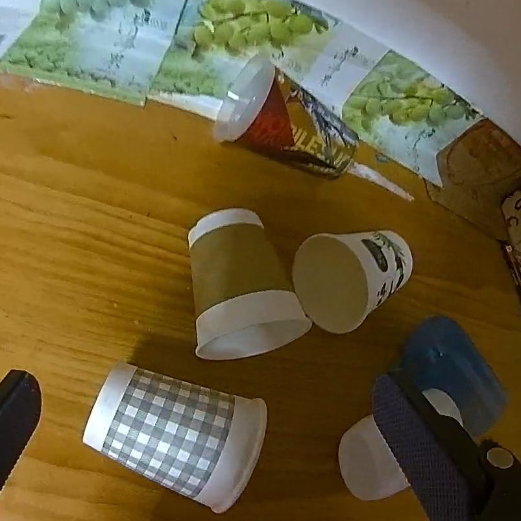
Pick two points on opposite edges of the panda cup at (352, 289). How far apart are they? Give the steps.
Physical span ≈ 6.7 cm
Edge pixels: (350, 233), (355, 329)
Apparent span = sqrt((355 - 350)^2 + (329 - 233)^2) = 96 px
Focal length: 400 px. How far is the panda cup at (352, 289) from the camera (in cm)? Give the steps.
Depth = focal length * physical span / apparent span = 400 * 6.7 / 96 = 27.9 cm
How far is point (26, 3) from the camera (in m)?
0.343
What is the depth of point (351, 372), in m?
0.293
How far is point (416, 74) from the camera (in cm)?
35.9
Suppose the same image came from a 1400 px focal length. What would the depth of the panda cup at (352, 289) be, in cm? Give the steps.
Depth = focal length * physical span / apparent span = 1400 * 6.7 / 96 = 97.7 cm
